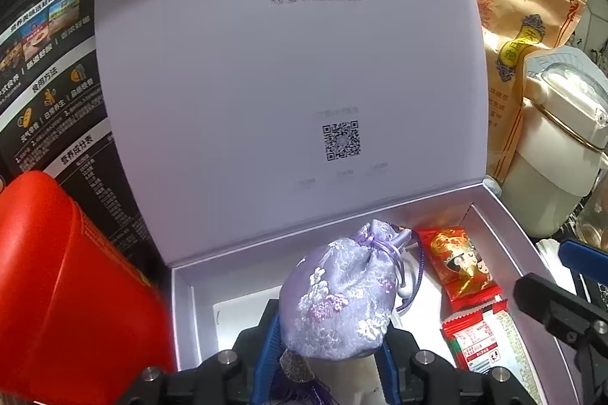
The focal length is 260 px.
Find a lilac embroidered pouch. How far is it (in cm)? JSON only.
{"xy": [342, 300], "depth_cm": 8.6}
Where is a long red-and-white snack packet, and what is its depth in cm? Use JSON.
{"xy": [483, 343], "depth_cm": 14.4}
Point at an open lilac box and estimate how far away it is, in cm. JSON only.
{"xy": [517, 249], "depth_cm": 14.7}
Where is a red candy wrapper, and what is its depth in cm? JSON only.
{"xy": [460, 266], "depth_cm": 15.7}
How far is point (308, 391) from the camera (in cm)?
13.8
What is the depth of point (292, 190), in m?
0.131
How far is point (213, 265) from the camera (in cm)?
13.9
